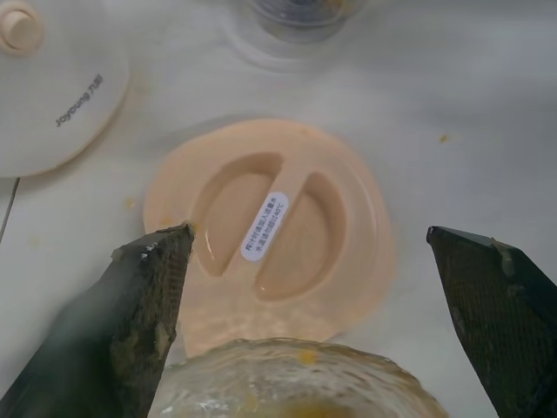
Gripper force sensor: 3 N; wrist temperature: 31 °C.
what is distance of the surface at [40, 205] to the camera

About 20.0cm

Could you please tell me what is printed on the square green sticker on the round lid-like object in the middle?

The sticker there is actually a white strip with rounded ends, and it has a barcode-like pattern on it.

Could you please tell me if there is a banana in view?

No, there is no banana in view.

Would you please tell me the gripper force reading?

It is 3 N.

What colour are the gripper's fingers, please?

The gripper's fingers are black.

